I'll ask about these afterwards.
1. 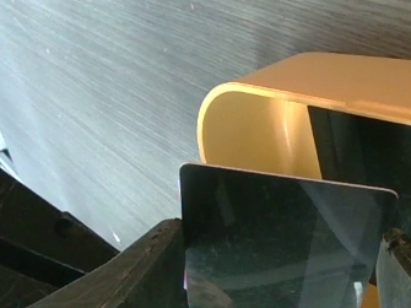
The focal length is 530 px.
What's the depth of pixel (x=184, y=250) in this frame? 0.149 m
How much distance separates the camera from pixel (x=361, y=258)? 0.139 m
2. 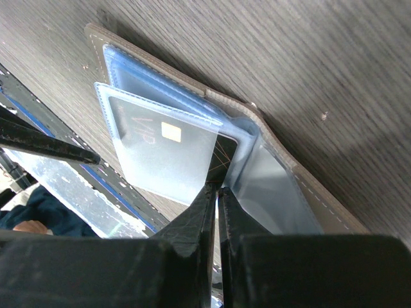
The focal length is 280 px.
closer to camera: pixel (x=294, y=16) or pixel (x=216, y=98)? pixel (x=294, y=16)
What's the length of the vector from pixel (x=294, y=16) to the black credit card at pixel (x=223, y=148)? 0.055 m
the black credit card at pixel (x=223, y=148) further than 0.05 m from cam yes
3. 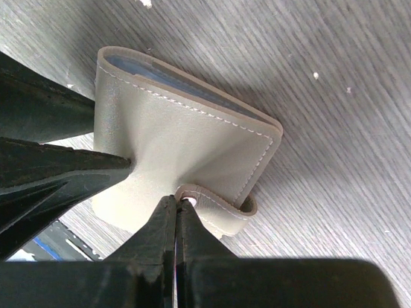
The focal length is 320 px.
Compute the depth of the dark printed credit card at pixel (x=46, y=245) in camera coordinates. 0.294 m
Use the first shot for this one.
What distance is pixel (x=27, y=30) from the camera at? 0.472 m
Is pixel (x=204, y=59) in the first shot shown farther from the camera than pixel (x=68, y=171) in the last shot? yes
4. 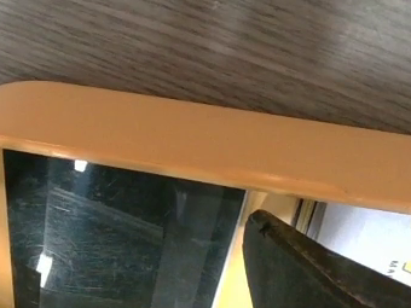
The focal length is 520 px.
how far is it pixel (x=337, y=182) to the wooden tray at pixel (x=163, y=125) 0.039 m
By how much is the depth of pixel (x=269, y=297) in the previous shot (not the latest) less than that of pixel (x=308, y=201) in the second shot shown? 0.065 m
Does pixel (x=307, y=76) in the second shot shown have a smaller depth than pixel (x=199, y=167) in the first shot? yes
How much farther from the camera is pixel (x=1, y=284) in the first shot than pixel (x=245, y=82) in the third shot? 0.061 m
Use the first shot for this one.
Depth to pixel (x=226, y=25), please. 0.234 m
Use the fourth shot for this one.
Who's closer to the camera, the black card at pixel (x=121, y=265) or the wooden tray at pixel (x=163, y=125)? the wooden tray
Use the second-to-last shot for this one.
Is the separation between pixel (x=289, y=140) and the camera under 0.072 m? no
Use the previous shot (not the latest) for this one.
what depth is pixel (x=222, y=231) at 0.150 m
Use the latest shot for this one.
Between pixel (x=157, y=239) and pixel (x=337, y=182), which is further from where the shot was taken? pixel (x=157, y=239)
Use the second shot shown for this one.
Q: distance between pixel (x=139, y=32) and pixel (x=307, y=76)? 0.069 m
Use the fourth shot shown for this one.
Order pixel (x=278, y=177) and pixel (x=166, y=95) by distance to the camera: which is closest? pixel (x=278, y=177)
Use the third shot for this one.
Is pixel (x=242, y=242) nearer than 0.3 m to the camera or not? yes
